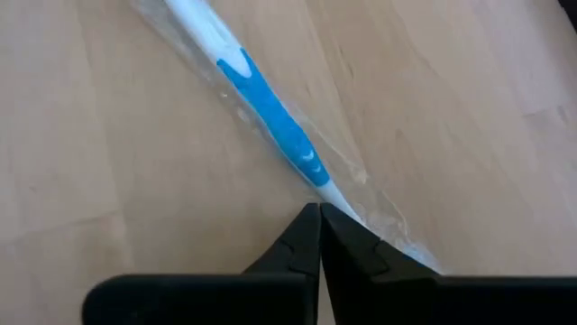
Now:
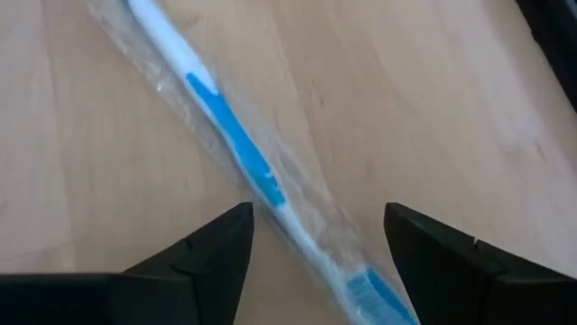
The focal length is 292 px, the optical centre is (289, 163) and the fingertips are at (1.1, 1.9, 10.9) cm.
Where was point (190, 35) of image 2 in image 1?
[220, 8]
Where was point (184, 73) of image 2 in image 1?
[216, 59]
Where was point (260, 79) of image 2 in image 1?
[290, 55]
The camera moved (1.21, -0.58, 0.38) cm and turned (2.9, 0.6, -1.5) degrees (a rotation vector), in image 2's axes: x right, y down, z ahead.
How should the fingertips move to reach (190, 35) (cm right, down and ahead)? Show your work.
Same point in image 1: (220, 8)
Lens distortion: small
Corrected for the turn = (220, 8) rotated by (-2.9, -0.6, 1.5) degrees = (222, 24)
Parallax in x = 222 - 190 = 32 px
Pixels from centre = 222 - 289 = -67 px
Depth = (focal length · move right - pixels from centre · move ahead) / parallax = (292 · 1.21 - (-67) · 0.38) / 32 = (353.32 - (-25.46)) / 32 = 378.78 / 32 = 11.8 cm
Right of the camera = (x - centre x) · depth / focal length = (190 - 289) · 11.8 / 292 = -4.0 cm
Down from the camera = (y - centre y) · depth / focal length = (35 - 163) · 11.8 / 292 = -5.2 cm
Offset = (right, down, depth) - fingertips = (-4.0, -5.2, 11.8) - (1.1, 1.9, 10.9) = (-5.1, -7.1, 0.9) cm
Is that point where the fingertips would close? no
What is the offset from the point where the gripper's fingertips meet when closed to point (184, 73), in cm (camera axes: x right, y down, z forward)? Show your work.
Same point in image 1: (216, 59)
Lens distortion: small
Corrected for the turn = (216, 59) rotated by (-2.9, -0.6, 1.5) degrees = (217, 73)
Parallax in x = 217 - 184 = 33 px
Pixels from centre = 217 - 289 = -72 px
Depth = (focal length · move right - pixels from centre · move ahead) / parallax = (292 · 1.21 - (-72) · 0.38) / 33 = (353.32 - (-27.36)) / 33 = 380.68 / 33 = 11.5 cm
Right of the camera = (x - centre x) · depth / focal length = (184 - 289) · 11.5 / 292 = -4.1 cm
Down from the camera = (y - centre y) · depth / focal length = (73 - 163) · 11.5 / 292 = -3.5 cm
Offset = (right, down, depth) - fingertips = (-4.1, -3.5, 11.5) - (1.1, 1.9, 10.9) = (-5.2, -5.4, 0.6) cm
Is that point where the fingertips would close? no
